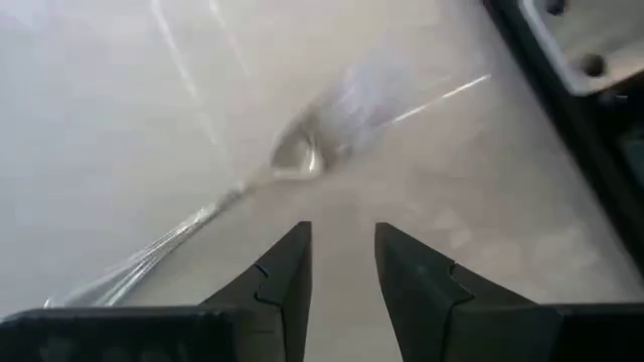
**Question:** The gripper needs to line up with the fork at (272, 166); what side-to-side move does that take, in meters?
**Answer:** Around 0.034 meters left.

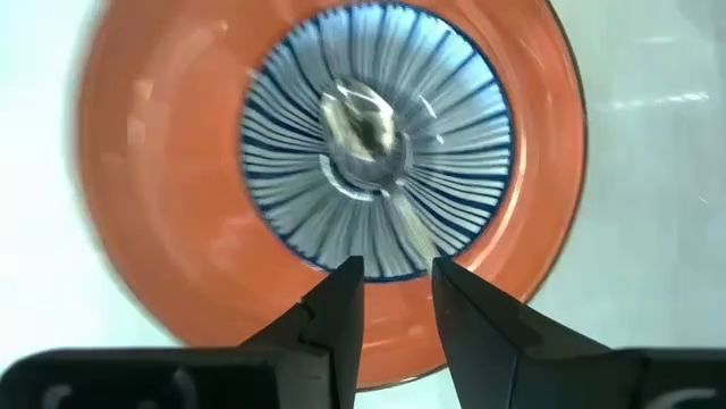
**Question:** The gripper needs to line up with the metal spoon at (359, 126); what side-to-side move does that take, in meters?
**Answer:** Around 0.015 meters left.

